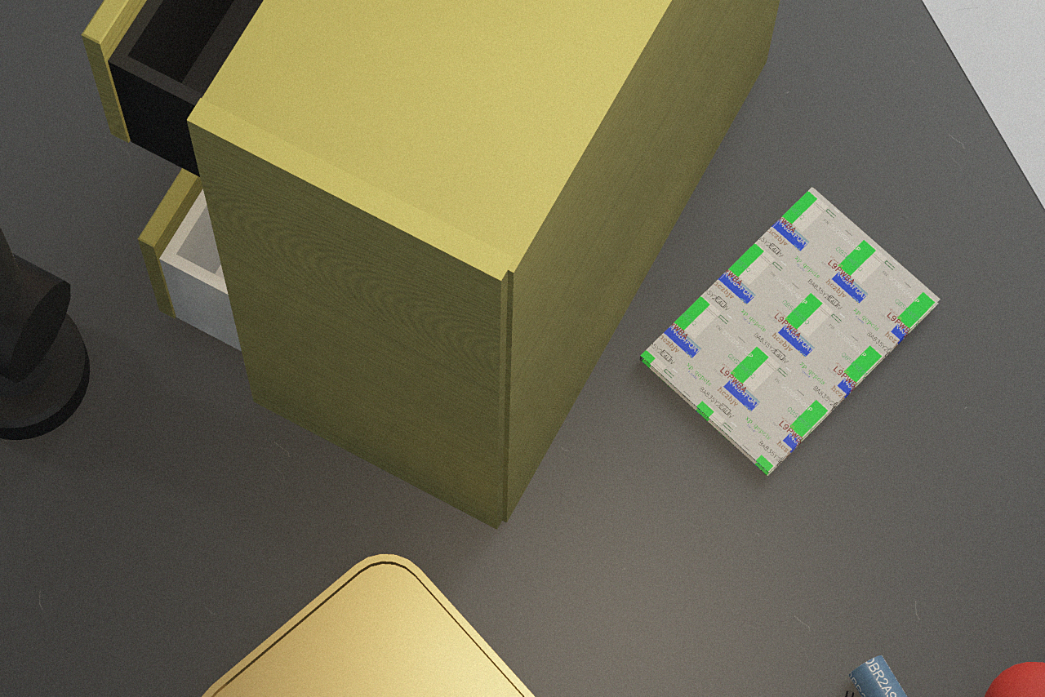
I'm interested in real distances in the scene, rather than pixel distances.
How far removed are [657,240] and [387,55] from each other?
1.575 feet

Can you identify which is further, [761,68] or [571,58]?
[761,68]

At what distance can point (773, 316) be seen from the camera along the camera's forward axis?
2038 mm

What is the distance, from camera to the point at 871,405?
79.83 inches

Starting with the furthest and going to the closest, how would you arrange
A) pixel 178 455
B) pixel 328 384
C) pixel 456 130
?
1. pixel 178 455
2. pixel 328 384
3. pixel 456 130

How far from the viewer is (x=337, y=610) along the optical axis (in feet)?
6.47

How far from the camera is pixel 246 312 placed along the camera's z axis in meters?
1.83

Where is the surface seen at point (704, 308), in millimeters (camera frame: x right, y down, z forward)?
(127, -28, 2039)

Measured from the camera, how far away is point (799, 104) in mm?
2102

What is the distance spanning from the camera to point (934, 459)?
201.5cm

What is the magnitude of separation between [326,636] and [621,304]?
303 millimetres

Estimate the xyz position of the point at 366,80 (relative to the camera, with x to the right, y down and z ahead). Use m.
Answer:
(-0.084, -0.144, 1.575)

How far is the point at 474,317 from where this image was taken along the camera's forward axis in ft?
5.29

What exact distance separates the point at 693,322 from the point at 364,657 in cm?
32.6

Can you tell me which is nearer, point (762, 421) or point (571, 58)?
point (571, 58)

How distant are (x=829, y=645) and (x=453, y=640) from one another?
0.25 metres

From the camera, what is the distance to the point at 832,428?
2.02m
